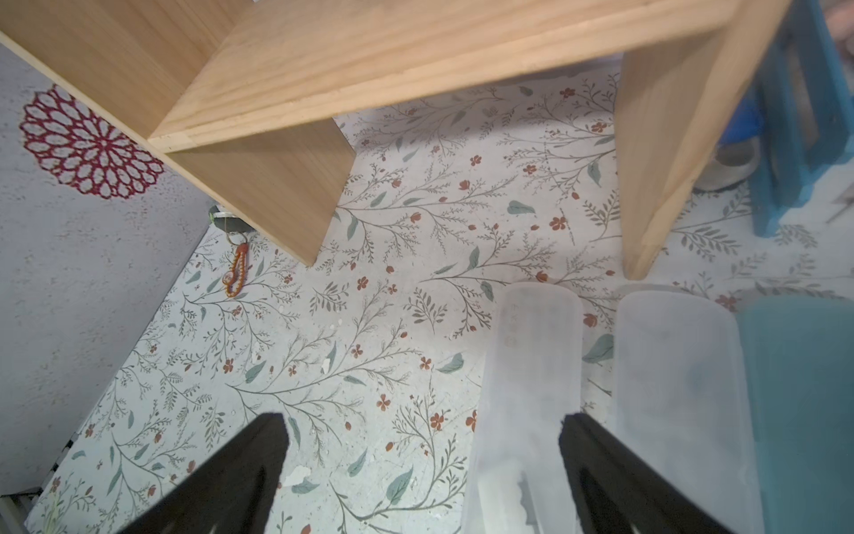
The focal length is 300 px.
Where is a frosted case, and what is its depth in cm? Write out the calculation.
Pixel: (530, 370)
Endpoints: (478, 407), (579, 409)
Apparent size = sqrt((579 - 478)^2 + (409 - 407)^2) = 101 px
Physical size ≈ 8.0 cm
Distance = focal length * physical size / apparent size = 300 * 8.0 / 101 = 23.8 cm
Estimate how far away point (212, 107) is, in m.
0.230
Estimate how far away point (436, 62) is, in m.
0.143
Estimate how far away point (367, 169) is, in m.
0.479
